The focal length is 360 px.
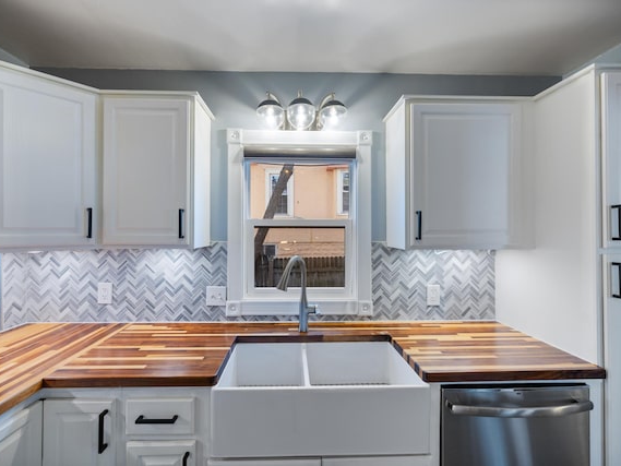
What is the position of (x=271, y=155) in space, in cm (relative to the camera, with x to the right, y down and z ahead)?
(-23, -45, 205)

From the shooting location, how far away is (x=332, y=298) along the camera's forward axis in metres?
2.12

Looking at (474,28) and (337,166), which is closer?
(474,28)

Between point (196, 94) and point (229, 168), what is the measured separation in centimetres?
45

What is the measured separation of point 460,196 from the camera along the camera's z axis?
69.2 inches

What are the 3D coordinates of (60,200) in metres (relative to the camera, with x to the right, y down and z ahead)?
(-1.14, -0.15, 1.58)

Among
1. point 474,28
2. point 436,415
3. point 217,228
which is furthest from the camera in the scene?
point 217,228

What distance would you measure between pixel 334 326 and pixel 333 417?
69 centimetres

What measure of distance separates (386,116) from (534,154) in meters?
0.77

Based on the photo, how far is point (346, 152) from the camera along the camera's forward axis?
6.83ft

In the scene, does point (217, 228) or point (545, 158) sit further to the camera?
point (217, 228)

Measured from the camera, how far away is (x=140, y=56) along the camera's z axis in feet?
6.27

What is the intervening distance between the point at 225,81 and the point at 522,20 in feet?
5.02

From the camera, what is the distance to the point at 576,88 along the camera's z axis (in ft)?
4.96

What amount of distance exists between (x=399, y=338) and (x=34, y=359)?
64.0 inches

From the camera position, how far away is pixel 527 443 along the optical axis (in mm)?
1362

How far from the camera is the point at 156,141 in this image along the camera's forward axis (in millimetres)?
1710

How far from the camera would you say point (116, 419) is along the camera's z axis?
1.29 metres

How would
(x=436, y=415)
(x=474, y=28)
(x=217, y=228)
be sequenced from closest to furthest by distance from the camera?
(x=436, y=415), (x=474, y=28), (x=217, y=228)

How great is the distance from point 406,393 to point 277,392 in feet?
1.59

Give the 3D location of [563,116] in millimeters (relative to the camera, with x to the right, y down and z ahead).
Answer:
(1108, -512, 1593)

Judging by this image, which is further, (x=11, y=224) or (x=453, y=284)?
(x=453, y=284)

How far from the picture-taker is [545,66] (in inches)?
82.0
